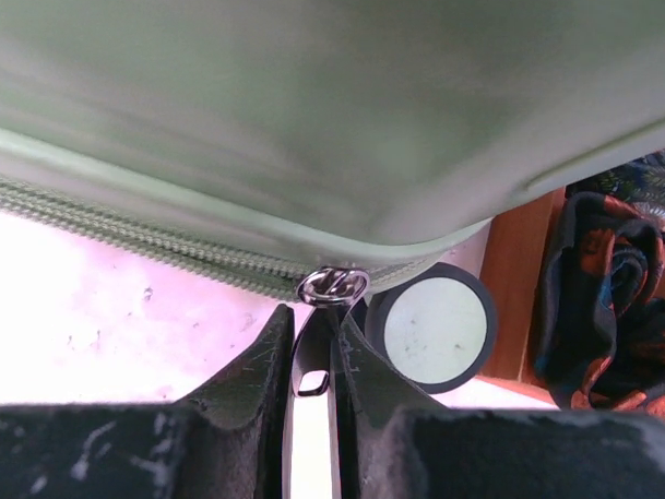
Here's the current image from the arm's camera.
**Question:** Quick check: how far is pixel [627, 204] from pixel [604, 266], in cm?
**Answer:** 6.6 cm

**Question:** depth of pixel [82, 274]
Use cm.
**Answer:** 20.6 cm

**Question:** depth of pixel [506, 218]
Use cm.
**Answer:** 25.8 cm

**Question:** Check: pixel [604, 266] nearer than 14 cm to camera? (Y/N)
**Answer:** N

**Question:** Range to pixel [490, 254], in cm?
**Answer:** 25.8 cm

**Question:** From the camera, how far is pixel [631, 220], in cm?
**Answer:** 19.2 cm

